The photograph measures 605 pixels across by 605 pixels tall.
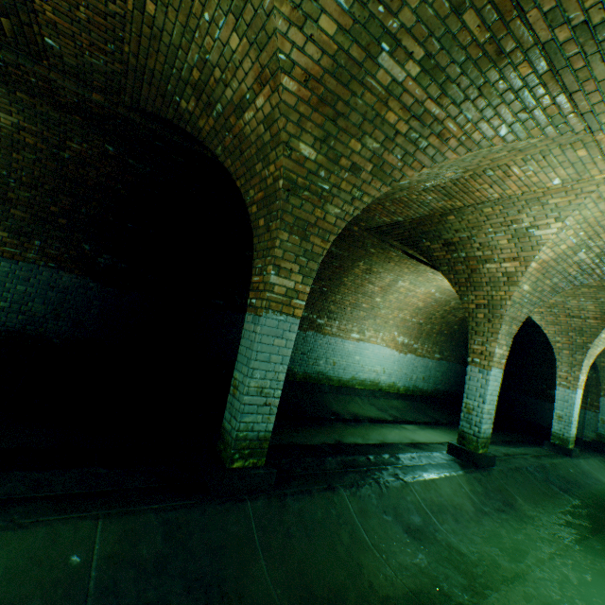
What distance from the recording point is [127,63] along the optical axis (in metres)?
3.58

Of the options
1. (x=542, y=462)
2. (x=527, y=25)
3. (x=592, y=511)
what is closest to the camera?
(x=527, y=25)

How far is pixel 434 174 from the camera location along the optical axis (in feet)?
13.8

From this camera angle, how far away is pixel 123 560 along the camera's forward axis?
7.17 feet

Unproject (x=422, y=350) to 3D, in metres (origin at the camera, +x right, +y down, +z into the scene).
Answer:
(5.02, 2.00, 12.69)

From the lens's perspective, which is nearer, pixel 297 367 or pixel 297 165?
pixel 297 165

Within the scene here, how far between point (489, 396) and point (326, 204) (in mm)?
5143

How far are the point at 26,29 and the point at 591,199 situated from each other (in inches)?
282

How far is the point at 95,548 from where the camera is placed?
217 cm

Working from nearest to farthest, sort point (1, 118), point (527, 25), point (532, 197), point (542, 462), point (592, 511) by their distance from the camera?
point (527, 25), point (532, 197), point (1, 118), point (592, 511), point (542, 462)

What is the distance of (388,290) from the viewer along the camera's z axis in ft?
34.2

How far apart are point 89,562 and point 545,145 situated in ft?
18.5

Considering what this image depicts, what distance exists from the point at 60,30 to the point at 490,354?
7.92 m

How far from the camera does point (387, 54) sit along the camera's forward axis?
2.48 meters

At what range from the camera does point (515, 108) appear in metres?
2.91

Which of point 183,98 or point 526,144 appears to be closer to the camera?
point 526,144

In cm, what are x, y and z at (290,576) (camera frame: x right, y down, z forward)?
(-10, 231, 255)

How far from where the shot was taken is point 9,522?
2109mm

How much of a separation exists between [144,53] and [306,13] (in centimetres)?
219

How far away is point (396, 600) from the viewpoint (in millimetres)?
2613

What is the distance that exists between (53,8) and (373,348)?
1068 cm

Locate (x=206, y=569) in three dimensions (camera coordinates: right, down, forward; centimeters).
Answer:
(-75, 208, 235)

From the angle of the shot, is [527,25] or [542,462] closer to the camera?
[527,25]
